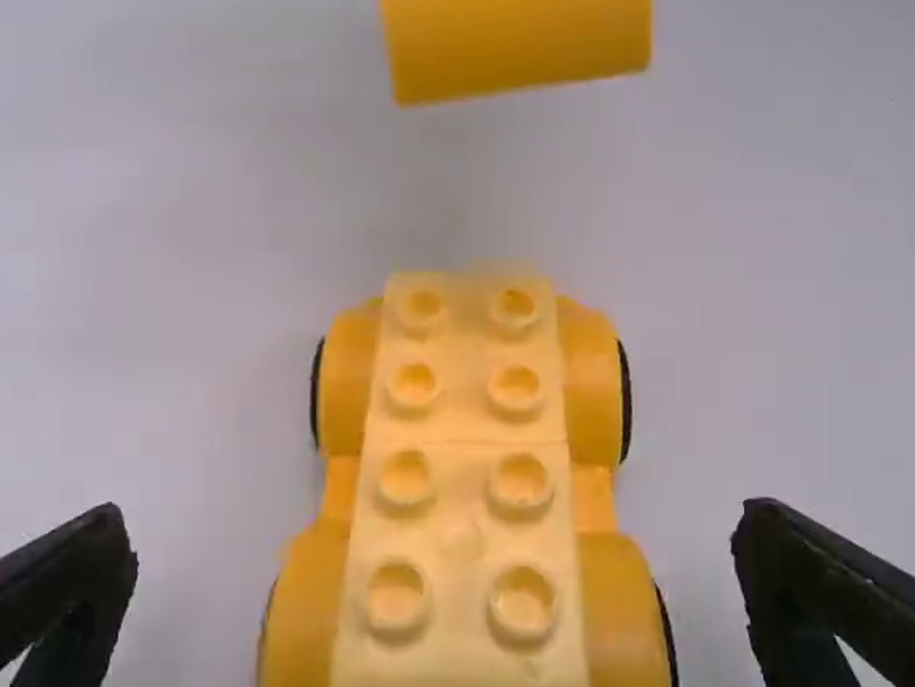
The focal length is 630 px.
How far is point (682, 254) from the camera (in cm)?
17.9
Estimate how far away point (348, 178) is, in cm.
20.9
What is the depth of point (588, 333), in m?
0.116
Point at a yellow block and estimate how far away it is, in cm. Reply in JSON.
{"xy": [494, 3], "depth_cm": 7.8}
